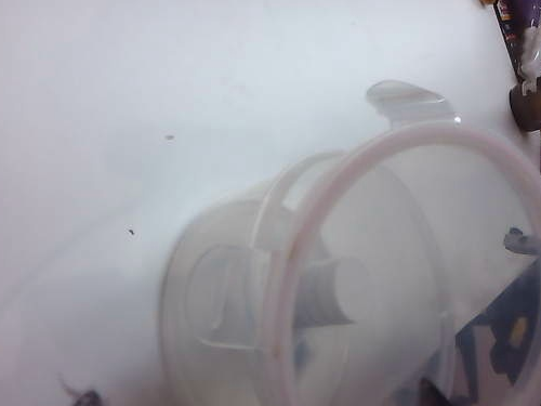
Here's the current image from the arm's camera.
From this vantage point, how far off is pixel [272, 107]?
[1] 60 inches
[2] 6 inches
[3] 13 inches
[4] 28 inches
Answer: [3] 13 inches
Which is closer: pixel [231, 55], pixel [190, 227]?
[1] pixel [190, 227]
[2] pixel [231, 55]
Answer: [1] pixel [190, 227]
Okay, pixel [198, 398] versus pixel [400, 73]: which one's closer to the camera?
[1] pixel [400, 73]
[2] pixel [198, 398]
Answer: [2] pixel [198, 398]
Determine the distance from pixel [400, 73] to pixel [272, 107].
[1] 16 inches
[2] 11 inches
[3] 6 inches
[4] 8 inches
Answer: [4] 8 inches
From the camera, how far is pixel [29, 28]?
[1] 9 inches
[2] 13 inches
[3] 6 inches
[4] 4 inches
Answer: [1] 9 inches
